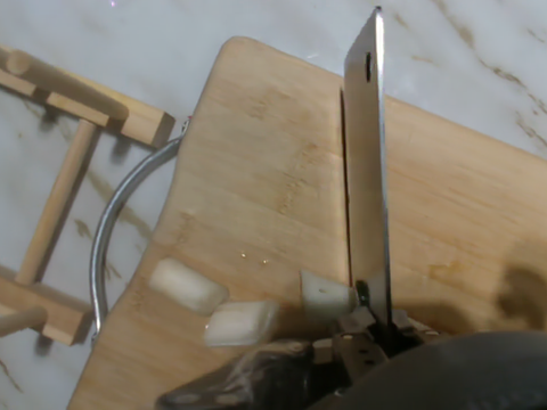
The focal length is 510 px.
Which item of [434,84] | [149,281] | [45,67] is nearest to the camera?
[45,67]

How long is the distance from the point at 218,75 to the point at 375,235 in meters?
0.14

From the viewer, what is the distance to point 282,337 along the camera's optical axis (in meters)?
0.27

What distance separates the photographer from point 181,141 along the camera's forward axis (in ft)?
0.90

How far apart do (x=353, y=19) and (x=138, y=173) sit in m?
0.15

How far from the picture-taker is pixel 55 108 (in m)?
0.29

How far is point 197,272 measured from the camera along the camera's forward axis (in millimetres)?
263

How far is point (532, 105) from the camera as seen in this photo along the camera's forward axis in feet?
0.92

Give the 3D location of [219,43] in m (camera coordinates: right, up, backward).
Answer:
(-0.030, 0.091, -0.292)

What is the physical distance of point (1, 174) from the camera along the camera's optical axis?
11.69 inches

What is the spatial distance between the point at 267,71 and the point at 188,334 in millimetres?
143

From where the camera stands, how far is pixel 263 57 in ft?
0.88

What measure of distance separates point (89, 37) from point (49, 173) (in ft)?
0.26

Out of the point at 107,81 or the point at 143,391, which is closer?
the point at 143,391

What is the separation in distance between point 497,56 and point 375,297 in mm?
178

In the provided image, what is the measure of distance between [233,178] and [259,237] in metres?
0.03

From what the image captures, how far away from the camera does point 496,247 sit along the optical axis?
0.855ft

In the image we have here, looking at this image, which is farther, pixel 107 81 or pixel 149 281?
pixel 107 81

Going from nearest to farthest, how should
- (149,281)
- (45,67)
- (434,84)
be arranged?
(45,67)
(149,281)
(434,84)

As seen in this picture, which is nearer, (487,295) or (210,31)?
(487,295)

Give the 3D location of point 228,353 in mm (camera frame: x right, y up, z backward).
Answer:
(-23, -78, -269)

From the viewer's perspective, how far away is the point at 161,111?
271mm

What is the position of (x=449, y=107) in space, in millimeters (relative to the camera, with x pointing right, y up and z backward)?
(97, 54, -283)
